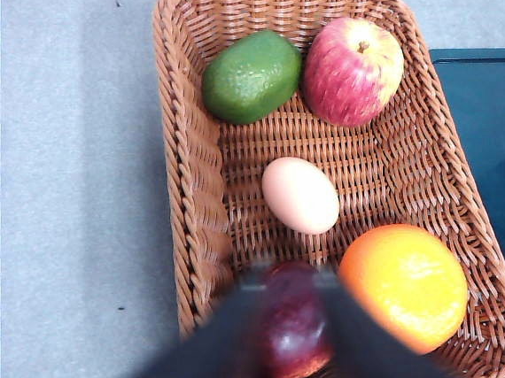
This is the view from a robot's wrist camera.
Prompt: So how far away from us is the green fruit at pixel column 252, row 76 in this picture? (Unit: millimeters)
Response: 267 millimeters

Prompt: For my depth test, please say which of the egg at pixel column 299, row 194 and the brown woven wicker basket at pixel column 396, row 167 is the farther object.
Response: the brown woven wicker basket

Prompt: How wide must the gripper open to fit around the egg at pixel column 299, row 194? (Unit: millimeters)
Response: 59 millimeters

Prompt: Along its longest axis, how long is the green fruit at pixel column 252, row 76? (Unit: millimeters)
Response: 76 millimeters

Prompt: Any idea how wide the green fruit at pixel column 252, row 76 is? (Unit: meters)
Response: 0.051 meters

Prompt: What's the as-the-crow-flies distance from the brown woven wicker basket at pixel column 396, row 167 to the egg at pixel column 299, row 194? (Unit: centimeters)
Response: 9.7 centimeters

